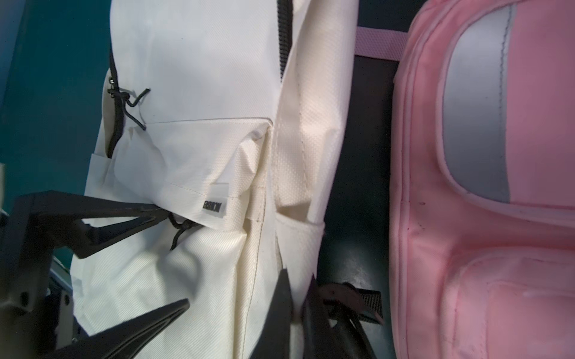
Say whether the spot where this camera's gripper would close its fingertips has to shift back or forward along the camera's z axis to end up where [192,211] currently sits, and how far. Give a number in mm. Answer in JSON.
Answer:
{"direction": "forward", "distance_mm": 73}

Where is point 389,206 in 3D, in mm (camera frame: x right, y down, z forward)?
(93, 28, 181)

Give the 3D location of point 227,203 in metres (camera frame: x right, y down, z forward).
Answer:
(-0.045, 0.022, 0.154)

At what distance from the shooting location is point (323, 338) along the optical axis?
0.060 m

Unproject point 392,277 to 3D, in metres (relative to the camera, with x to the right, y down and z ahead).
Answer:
(0.084, 0.077, 0.160)

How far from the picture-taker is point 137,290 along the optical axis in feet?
0.645

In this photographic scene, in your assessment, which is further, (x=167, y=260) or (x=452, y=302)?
(x=167, y=260)

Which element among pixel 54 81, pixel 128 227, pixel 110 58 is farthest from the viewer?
pixel 54 81

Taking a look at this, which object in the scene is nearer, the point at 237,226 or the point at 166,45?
the point at 237,226

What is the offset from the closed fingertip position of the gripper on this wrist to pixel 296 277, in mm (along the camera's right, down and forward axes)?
(4, -12, -16)

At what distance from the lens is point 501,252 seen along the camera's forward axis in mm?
123

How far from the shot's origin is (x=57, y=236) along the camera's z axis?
0.146m

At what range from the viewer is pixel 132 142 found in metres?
0.226

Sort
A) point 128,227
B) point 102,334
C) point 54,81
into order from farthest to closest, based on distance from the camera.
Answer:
point 54,81 → point 128,227 → point 102,334

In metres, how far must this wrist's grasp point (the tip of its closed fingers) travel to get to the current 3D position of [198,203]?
0.106

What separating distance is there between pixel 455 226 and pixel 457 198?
0.70 inches

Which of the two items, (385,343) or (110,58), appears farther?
(110,58)

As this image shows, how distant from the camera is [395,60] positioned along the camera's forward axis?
0.598 feet

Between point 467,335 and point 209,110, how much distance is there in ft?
0.757

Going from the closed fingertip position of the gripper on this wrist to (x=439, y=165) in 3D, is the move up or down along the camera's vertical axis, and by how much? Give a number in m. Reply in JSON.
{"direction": "up", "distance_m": 0.055}

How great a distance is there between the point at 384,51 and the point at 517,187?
13.8cm

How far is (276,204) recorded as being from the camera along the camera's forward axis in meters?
0.096

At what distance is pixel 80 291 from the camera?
22.6 centimetres

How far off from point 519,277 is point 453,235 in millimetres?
34

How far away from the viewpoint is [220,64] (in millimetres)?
162

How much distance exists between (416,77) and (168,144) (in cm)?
21.9

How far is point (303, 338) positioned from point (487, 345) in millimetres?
134
